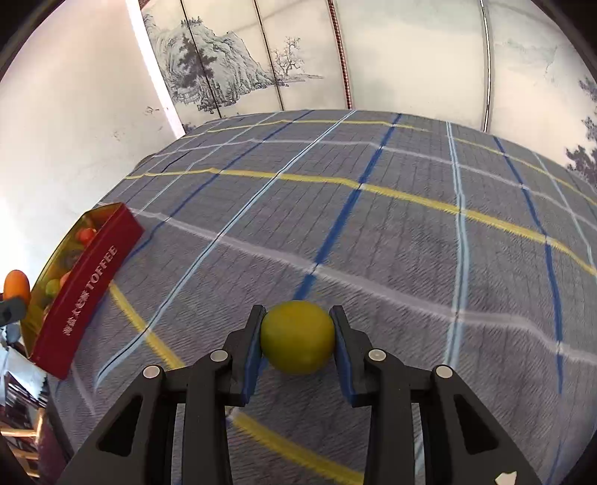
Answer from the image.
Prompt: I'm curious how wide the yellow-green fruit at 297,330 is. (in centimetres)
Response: 3.4 cm

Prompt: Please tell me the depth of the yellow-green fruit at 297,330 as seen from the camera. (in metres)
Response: 0.096 m

